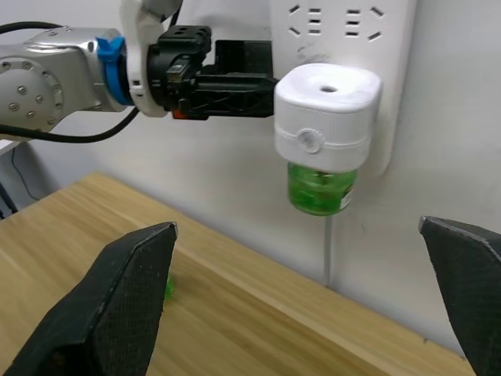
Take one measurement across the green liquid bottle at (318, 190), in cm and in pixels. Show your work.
True size: about 3.9 cm
Endpoints: (288, 187), (350, 194)
Apparent size = sqrt((350 - 288)^2 + (194 - 187)^2) = 62 px
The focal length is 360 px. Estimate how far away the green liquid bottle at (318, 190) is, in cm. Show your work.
Distance from the camera = focal length * true size / apparent size = 360 * 3.9 / 62 = 22.6 cm
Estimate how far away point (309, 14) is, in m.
0.211
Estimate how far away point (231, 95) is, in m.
0.226
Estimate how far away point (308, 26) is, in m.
0.215
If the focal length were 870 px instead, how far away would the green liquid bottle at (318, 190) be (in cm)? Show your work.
Distance from the camera = focal length * true size / apparent size = 870 * 3.9 / 62 = 54.7 cm
